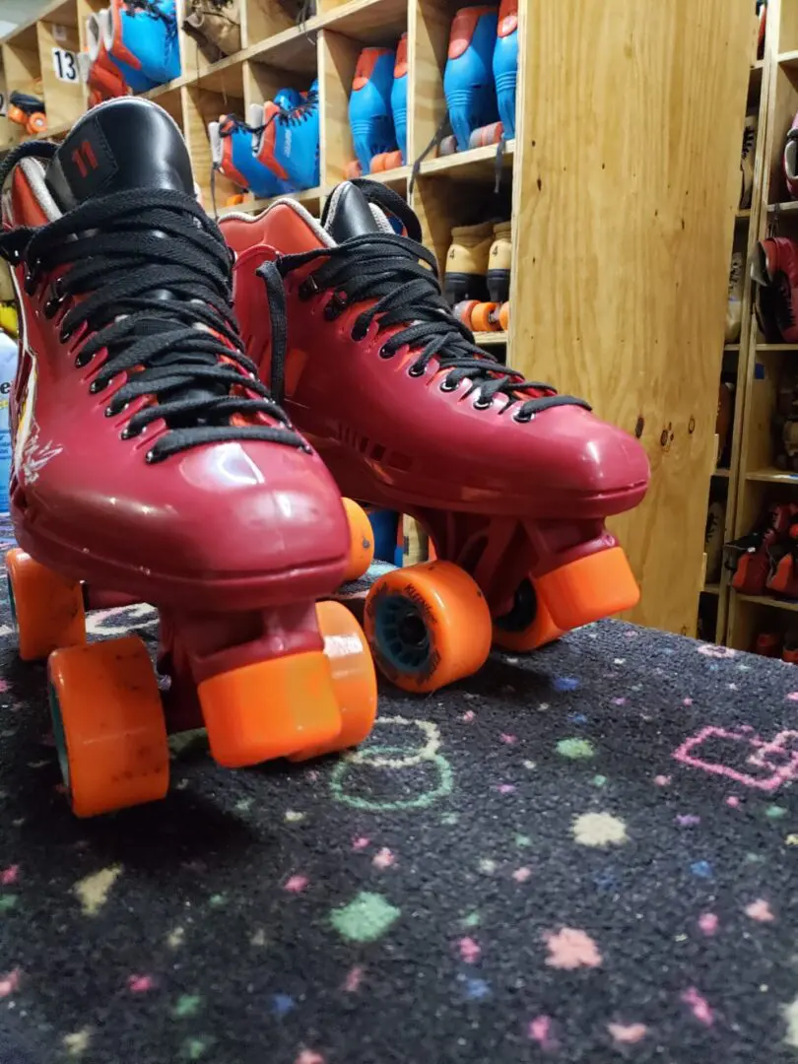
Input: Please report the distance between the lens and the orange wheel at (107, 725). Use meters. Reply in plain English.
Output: The orange wheel at (107, 725) is at a depth of 0.430 meters.
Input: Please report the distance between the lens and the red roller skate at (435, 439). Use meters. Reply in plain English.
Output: The red roller skate at (435, 439) is at a depth of 0.544 meters.
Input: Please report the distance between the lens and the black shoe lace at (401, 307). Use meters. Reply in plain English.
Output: The black shoe lace at (401, 307) is at a depth of 0.573 meters.
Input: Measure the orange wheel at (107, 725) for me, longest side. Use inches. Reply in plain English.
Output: In real life, the orange wheel at (107, 725) is about 2.5 inches long.
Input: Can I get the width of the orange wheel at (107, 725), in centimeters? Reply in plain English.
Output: Width-wise, the orange wheel at (107, 725) comes in at 4.2 centimeters.
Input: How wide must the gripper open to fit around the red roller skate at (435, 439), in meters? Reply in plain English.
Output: The estimated width of the red roller skate at (435, 439) is 0.111 meters.
